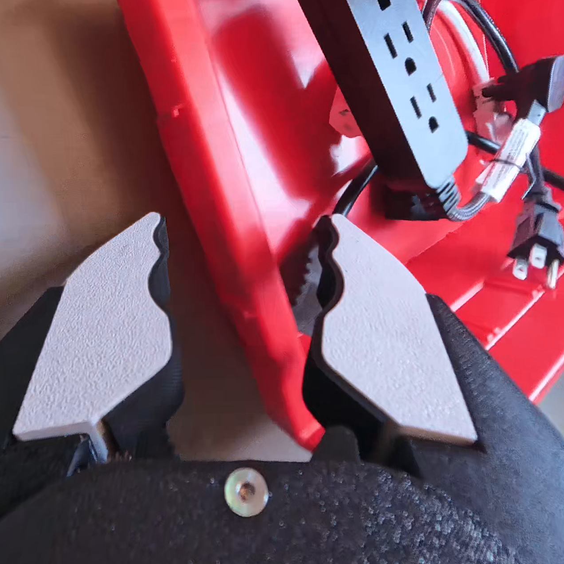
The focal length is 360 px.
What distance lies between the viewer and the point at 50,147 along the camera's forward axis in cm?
12.6

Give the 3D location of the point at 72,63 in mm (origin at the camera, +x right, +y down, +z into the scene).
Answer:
(-84, -87, 124)

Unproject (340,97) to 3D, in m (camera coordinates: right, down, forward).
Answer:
(0.029, -0.097, 0.179)

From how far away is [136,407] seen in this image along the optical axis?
6.7 cm

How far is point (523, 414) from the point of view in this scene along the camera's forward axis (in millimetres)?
71

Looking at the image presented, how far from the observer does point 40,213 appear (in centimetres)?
12.9

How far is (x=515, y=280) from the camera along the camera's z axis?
0.22 metres

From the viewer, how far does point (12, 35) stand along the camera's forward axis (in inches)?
4.39

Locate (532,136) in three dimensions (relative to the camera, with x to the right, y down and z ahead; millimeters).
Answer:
(155, -95, 233)

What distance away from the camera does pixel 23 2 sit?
0.11 metres

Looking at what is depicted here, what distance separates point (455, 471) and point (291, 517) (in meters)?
0.03

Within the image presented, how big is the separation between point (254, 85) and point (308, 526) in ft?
0.58

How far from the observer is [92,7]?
0.12 meters

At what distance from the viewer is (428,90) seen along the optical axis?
161 mm

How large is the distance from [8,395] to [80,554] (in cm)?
3.4
